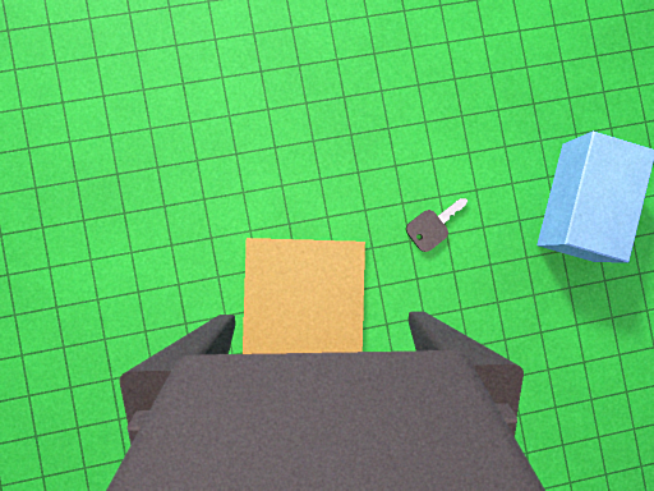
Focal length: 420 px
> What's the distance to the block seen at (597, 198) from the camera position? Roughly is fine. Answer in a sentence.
The depth is 251 millimeters.
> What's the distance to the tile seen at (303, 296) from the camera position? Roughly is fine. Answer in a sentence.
The depth is 266 millimeters.
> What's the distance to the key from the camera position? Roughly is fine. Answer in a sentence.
The depth is 272 millimeters.
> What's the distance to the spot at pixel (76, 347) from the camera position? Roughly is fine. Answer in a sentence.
The depth is 260 millimeters.
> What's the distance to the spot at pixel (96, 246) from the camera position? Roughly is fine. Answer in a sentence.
The depth is 263 millimeters.
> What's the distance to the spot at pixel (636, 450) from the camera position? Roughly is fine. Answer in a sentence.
The depth is 280 millimeters.
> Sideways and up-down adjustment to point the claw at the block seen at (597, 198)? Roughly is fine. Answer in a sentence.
The move is 164 millimeters right and 17 millimeters up.
